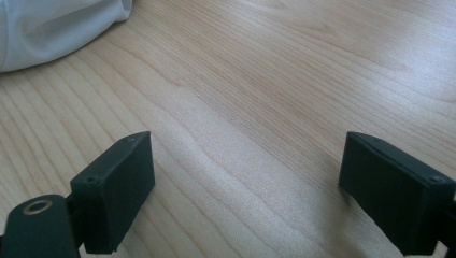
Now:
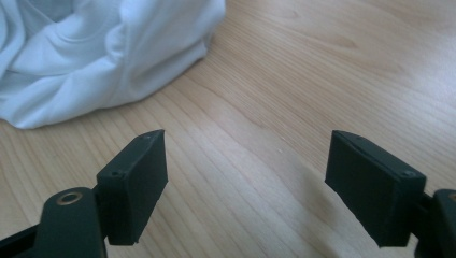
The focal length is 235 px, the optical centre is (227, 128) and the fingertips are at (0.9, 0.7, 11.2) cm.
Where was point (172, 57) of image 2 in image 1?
[80, 12]
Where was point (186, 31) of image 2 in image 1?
out of view
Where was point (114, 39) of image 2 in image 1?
out of view
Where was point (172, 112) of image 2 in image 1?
[85, 75]
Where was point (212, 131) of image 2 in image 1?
[125, 91]
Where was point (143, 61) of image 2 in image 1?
[34, 11]
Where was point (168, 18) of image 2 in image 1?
out of view
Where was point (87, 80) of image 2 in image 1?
out of view
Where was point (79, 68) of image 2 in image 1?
out of view
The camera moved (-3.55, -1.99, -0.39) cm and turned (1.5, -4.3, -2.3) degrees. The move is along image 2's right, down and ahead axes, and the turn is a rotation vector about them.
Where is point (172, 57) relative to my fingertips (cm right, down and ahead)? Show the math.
Match in image 1: (80, 12)
Lens distortion: small
With the camera's turn undone = (80, 12) rotated by (-1.5, 4.3, 2.3) degrees = (109, 19)
Disparity in x = 109 - 172 = -63 px
Pixels from centre = 109 - 227 = -118 px
Depth = (focal length · move right - pixels from centre · move ahead) / disparity = (235 · (-3.55) - (-118) · (-0.39)) / (-63) = (-834.25 - 46.02) / (-63) = -880.27 / (-63) = 14.0 cm
Right of the camera = (x - centre x) · depth / focal length = (172 - 227) · 14.0 / 235 = -3.3 cm
Down from the camera = (y - centre y) · depth / focal length = (57 - 128) · 14.0 / 235 = -4.2 cm
Offset = (right, down, depth) - fingertips = (-3.3, -4.2, 14.0) - (0.9, 0.7, 11.2) = (-4.2, -4.9, 2.8) cm
If I closed now, would that point be between the fingertips? no
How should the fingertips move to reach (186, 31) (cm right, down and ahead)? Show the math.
Match in image 1: out of view, so can't triangulate
Depth by eye ≈ 14.1 cm
Right of the camera = (x - centre x) · depth / focal length = (186 - 227) · 14.1 / 235 = -2.5 cm
Down from the camera = (y - centre y) · depth / focal length = (31 - 128) · 14.1 / 235 = -5.8 cm
Offset = (right, down, depth) - fingertips = (-2.5, -5.8, 14.1) - (0.9, 0.7, 11.2) = (-3.4, -6.5, 2.9) cm
If I closed now, would that point be between the fingertips? no
